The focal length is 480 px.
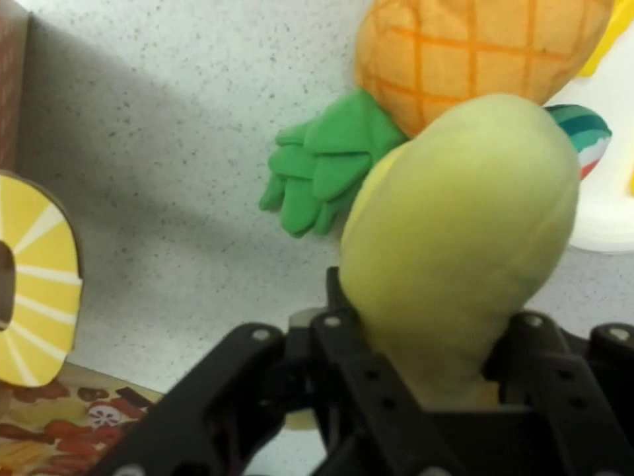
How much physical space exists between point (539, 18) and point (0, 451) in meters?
0.299

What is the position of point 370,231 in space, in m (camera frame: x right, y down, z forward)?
(0.014, -0.002, 0.126)

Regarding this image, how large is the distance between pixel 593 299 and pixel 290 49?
265mm

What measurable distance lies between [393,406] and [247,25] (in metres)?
0.196

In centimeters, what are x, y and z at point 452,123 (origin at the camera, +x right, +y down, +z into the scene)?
(3.0, -2.6, 10.9)

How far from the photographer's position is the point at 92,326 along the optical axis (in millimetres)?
295

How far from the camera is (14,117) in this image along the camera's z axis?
7.91 inches

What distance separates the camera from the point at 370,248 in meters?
0.127

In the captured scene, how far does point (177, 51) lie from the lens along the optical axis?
22.9 centimetres

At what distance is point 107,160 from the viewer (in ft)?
0.815

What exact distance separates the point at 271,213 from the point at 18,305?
14.2cm

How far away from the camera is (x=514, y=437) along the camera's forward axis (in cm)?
8.9

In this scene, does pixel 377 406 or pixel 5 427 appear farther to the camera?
pixel 5 427

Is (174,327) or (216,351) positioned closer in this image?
(216,351)

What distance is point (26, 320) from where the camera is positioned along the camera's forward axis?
0.526ft

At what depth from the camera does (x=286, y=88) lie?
243 mm

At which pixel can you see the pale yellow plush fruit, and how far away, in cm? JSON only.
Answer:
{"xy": [459, 219], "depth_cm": 10.9}

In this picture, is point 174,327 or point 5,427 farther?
point 174,327
